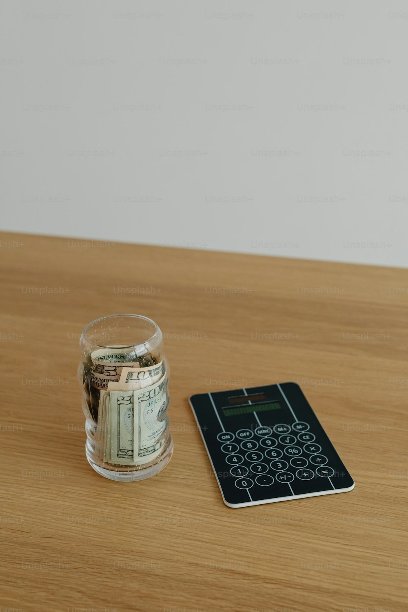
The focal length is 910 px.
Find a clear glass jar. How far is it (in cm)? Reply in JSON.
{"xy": [125, 396], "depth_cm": 67.3}
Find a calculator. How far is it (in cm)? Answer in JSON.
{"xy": [268, 445], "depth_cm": 73.6}
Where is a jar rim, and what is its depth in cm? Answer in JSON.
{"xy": [114, 317], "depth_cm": 73.9}
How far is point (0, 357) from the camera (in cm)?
84.7
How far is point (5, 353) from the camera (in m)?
0.855
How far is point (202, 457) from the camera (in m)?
0.724
